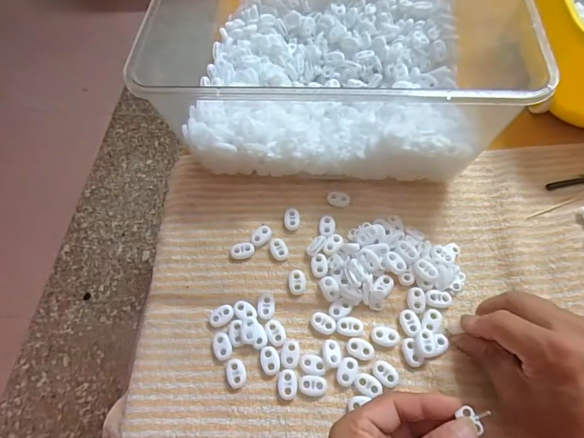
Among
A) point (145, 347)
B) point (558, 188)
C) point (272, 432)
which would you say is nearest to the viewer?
point (272, 432)

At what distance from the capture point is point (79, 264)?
3.037ft

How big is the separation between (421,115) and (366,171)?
73 mm

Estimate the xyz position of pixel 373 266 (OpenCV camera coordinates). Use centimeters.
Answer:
(7.3, 4.3, 34.4)

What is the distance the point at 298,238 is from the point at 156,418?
192 mm

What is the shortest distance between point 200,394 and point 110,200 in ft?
2.701

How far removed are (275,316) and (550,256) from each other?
0.834 ft

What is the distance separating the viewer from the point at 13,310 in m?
1.238

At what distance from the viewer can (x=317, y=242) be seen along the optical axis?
1.186 ft

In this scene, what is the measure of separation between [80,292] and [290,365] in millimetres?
757

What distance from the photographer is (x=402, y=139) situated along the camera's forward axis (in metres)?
0.326

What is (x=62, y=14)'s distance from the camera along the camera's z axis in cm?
165.2

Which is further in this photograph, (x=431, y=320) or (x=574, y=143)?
(x=574, y=143)

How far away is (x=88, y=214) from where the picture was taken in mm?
984

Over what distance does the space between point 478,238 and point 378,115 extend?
153mm

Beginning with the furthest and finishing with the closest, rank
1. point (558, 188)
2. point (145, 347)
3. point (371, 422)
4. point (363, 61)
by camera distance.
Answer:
point (363, 61) > point (558, 188) > point (145, 347) > point (371, 422)

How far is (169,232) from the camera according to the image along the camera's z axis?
15.08 inches

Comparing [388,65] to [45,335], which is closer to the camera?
[388,65]

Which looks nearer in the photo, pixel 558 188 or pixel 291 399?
pixel 291 399

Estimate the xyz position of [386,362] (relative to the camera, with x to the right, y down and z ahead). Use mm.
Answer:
(77, 117, 316)

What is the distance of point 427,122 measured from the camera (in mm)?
349

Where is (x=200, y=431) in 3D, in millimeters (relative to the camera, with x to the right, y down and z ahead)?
(-71, 165, 299)

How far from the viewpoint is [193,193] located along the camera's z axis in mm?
399
